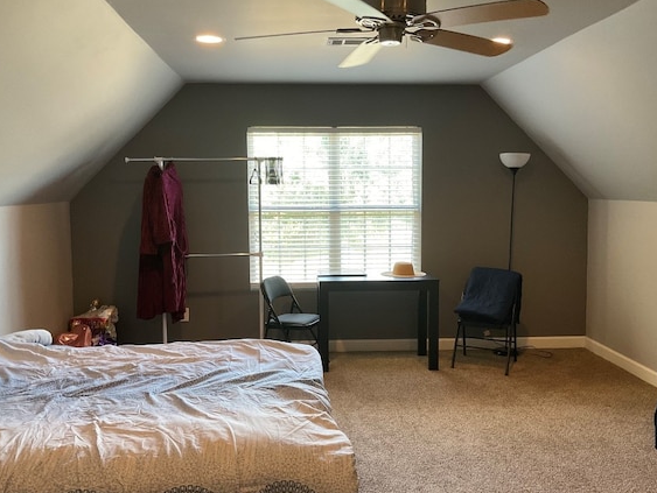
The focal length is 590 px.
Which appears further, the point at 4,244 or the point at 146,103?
the point at 146,103

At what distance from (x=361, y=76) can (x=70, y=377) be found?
3.10 meters

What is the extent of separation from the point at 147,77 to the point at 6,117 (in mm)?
1379

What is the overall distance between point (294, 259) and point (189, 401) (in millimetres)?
2860

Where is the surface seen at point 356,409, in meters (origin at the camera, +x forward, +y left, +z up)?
(3.86, -0.18, -1.06)

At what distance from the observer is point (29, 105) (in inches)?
115

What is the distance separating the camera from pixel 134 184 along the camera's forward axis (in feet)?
16.4

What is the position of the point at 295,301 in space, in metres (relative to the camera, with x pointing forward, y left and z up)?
(5.05, 0.28, -0.47)

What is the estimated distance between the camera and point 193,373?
2790 mm

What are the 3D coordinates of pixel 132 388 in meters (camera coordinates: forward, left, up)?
(2.63, 0.87, -0.63)

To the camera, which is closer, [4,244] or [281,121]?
[4,244]

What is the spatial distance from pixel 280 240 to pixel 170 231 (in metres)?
1.11

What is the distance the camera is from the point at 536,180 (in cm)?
523

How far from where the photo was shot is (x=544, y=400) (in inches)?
158

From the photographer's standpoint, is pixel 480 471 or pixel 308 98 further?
pixel 308 98

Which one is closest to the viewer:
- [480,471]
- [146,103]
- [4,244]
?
[480,471]

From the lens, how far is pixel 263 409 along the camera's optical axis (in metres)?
2.33

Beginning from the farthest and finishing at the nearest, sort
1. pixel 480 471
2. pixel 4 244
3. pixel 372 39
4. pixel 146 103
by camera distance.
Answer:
pixel 146 103, pixel 4 244, pixel 480 471, pixel 372 39

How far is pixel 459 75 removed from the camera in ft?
15.3

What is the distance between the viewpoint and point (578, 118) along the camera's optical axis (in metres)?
4.22

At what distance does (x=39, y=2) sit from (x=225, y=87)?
2729 mm

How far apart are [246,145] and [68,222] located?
1.62 meters

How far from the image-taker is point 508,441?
3.36m
